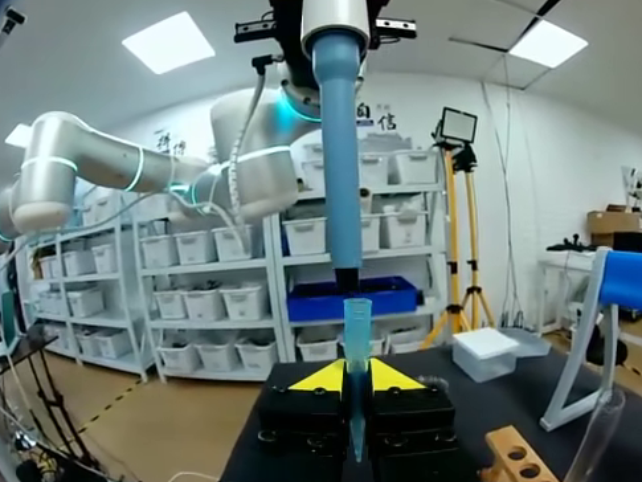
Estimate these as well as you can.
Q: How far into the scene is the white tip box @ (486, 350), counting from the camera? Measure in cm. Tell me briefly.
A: The z-distance from the camera to the white tip box @ (486, 350) is 43.8 cm.
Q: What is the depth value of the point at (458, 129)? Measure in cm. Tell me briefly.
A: The point at (458, 129) has a depth from the camera of 152.5 cm.
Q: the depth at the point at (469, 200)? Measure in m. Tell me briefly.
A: The camera sees the point at (469, 200) at a depth of 1.828 m.
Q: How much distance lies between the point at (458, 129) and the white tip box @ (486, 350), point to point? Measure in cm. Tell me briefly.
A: The estimated distance from the white tip box @ (486, 350) to the point at (458, 129) is 153.5 cm.
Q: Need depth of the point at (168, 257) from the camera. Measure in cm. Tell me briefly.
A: The depth of the point at (168, 257) is 190.5 cm.
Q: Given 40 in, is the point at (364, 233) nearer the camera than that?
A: No.
